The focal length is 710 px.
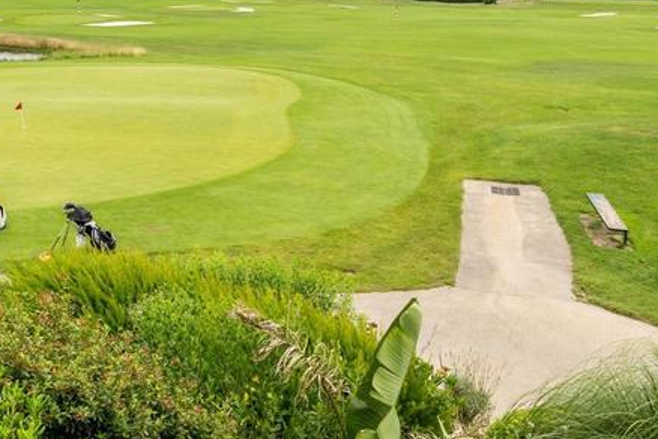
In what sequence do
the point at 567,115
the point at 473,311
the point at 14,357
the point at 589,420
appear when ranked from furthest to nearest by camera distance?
the point at 567,115 > the point at 473,311 > the point at 589,420 > the point at 14,357

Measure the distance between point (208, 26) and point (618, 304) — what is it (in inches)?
1627

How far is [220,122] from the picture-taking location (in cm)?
1868

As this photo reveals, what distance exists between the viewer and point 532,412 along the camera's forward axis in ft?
21.1

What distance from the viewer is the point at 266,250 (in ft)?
38.4

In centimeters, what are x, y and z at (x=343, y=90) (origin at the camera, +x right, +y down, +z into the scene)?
(45, -445, 2382)

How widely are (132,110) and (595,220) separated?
12268 mm

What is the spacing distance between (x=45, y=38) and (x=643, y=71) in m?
32.6

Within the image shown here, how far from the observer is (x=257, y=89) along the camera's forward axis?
920 inches

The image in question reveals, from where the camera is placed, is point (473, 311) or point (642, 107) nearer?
point (473, 311)

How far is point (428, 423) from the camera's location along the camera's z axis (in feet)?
19.3

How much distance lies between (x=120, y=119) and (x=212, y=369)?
45.7 ft

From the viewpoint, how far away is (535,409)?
21.2ft

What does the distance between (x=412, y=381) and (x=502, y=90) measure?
21.4 m

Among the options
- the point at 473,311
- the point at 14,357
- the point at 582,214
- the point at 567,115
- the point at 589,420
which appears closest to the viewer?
the point at 14,357

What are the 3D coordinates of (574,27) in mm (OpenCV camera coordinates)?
(16392, -13011, 47180)

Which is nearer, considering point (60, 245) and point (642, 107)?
point (60, 245)

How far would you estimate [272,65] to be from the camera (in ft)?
103

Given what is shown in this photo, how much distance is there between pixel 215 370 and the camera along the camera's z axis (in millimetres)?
5880

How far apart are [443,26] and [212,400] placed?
47164 mm

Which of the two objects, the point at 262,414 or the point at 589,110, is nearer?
the point at 262,414

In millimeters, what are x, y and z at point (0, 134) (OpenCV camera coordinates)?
(-7970, -2087, 16598)

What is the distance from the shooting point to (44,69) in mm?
26904
